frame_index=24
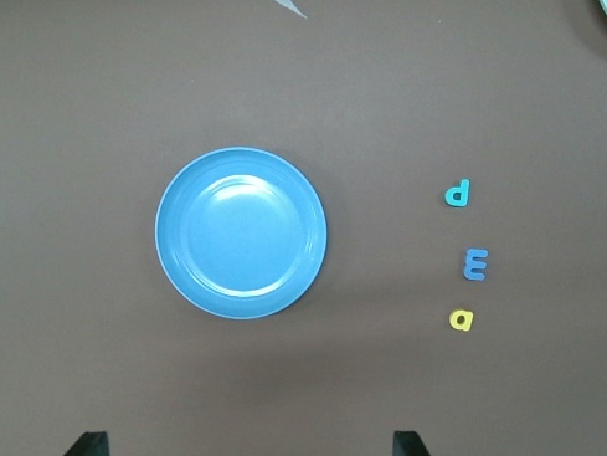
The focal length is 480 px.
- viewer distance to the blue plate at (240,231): 56.8 centimeters
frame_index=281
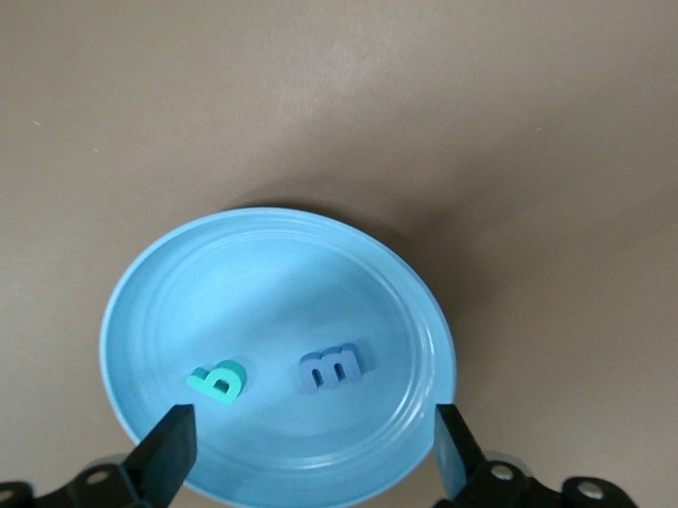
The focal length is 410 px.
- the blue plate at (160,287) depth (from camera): 22.9 centimeters
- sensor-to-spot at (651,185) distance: 21.3 centimeters
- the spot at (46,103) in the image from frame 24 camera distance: 56.4 centimeters
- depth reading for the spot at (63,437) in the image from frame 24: 59.2 centimeters
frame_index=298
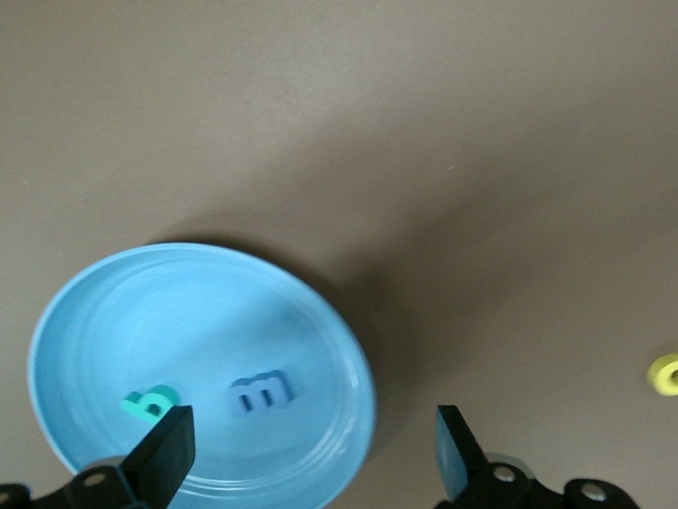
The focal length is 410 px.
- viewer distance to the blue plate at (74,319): 23.1 centimeters
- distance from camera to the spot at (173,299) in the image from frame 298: 23.6 centimeters
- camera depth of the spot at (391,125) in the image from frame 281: 20.8 centimeters
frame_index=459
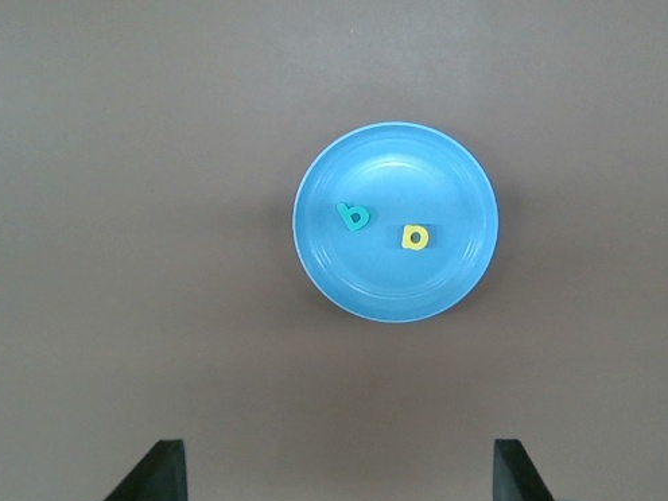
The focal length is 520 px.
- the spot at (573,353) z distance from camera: 53.9 centimeters
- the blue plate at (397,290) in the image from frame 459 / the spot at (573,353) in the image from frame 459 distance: 20.3 centimeters
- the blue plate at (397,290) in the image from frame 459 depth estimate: 53.3 centimeters
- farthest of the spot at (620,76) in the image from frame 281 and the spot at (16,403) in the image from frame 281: the spot at (16,403) in the image from frame 281
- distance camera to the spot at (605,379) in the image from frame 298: 24.9 centimeters
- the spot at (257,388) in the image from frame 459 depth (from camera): 58.5 centimeters
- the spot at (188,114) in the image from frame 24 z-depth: 56.4 centimeters
